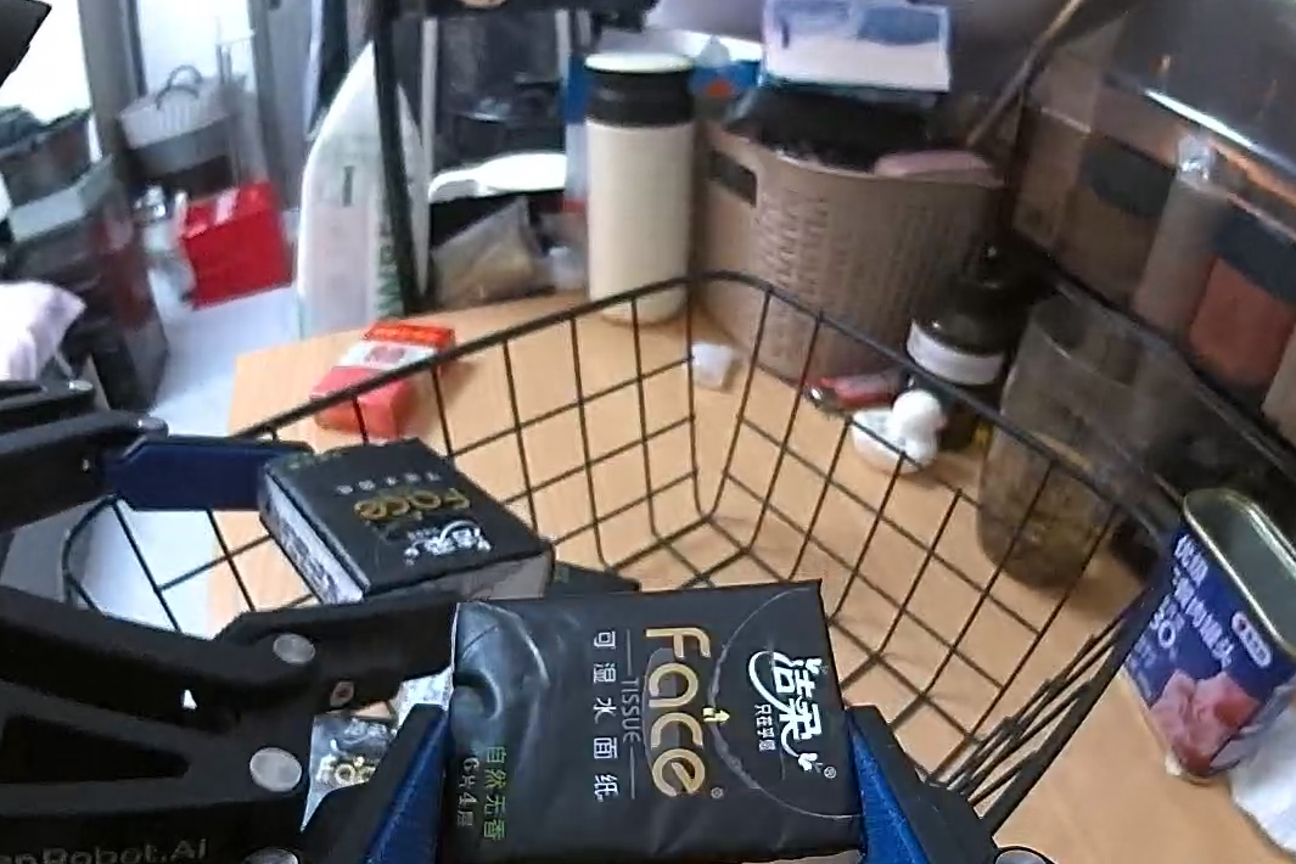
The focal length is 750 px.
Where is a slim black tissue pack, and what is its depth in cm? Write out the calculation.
Pixel: (652, 736)
Edge pixels: (452, 749), (845, 726)
Span in the image = √((845 − 452)² + (749 − 726)²) = 394 px
True span ≈ 6.0 cm
Depth = focal length × true span / span in the image = 750 × 6.0 / 394 = 11.4 cm
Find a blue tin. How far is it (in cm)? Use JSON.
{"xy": [1240, 627], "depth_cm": 21.9}
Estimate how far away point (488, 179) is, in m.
0.759
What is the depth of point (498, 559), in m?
0.154
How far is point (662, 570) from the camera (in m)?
0.333
